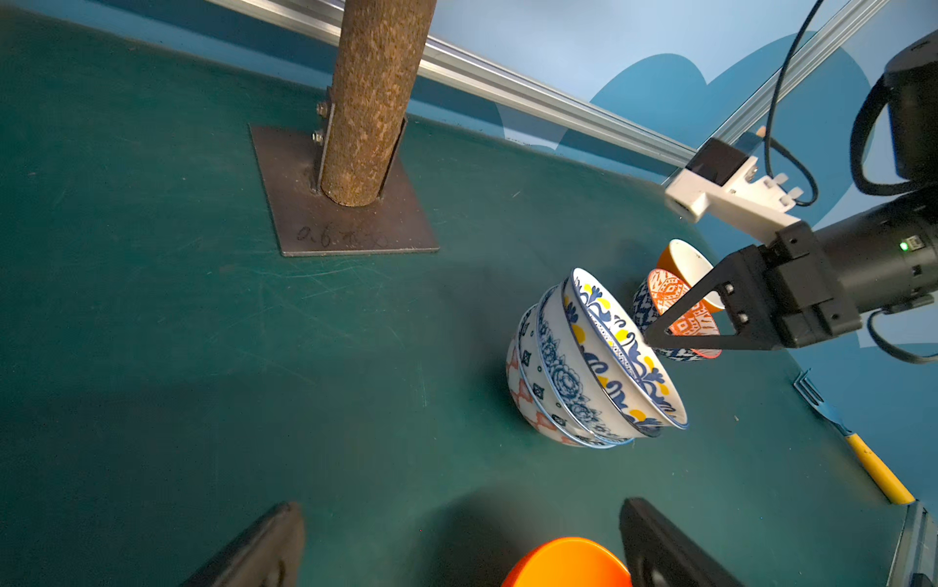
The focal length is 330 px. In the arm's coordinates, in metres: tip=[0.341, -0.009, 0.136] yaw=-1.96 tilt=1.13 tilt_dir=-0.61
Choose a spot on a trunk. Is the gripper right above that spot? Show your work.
Trunk: at (372, 101)
Where the gripper would land: (370, 531)
Gap right in the picture ≈ -0.058 m
Gap up in the picture ≈ 0.227 m
Picture right, in the arm's axes = (cos(yaw), sin(yaw)) = (cos(-1.96), sin(-1.96)) = (-0.379, -0.925)
Picture up, in the arm's axes = (-sin(yaw), cos(yaw)) = (0.925, -0.379)
Move = gap right * picture right + gap up * picture up = -0.058 * (-0.379, -0.925) + 0.227 * (0.925, -0.379) = (0.232, -0.032) m
New position = tip + move = (0.341, -0.009) + (0.232, -0.032) = (0.573, -0.041) m
Length of the move = sqrt(0.232^2 + (-0.032)^2) = 0.234 m
Lined up (within 0.02 m)? 0.234 >= 0.02, so no
